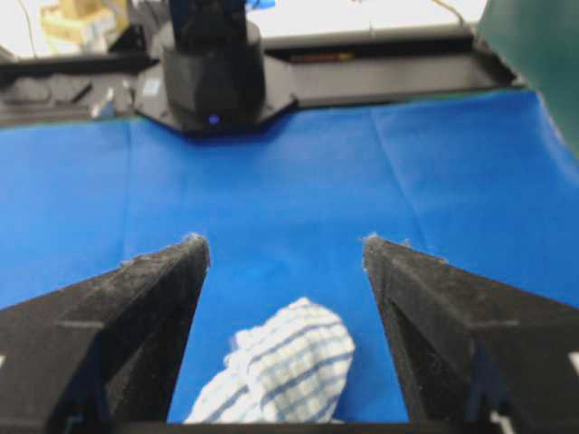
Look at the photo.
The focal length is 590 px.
The camera is separated from the spot at pixel column 270, row 353 by 39.1 cm.
For the spot at pixel column 393, row 68 versus the spot at pixel column 304, row 115, closer to the camera is the spot at pixel column 304, row 115.
Of the spot at pixel column 293, row 374 and the spot at pixel column 118, row 114, the one sitting further away is the spot at pixel column 118, row 114.
Depth comparison of the spot at pixel column 239, row 89 and the spot at pixel column 88, row 297: the farther is the spot at pixel column 239, row 89.
distance from the spot at pixel column 88, row 297 to the spot at pixel column 304, row 115 is roughly 63.2 cm
The real-world distance between the spot at pixel column 118, row 114 and the spot at pixel column 270, row 353 is approximately 43.5 cm.
distance from the spot at pixel column 239, row 89 to the spot at pixel column 393, row 68 is roughly 25.6 cm
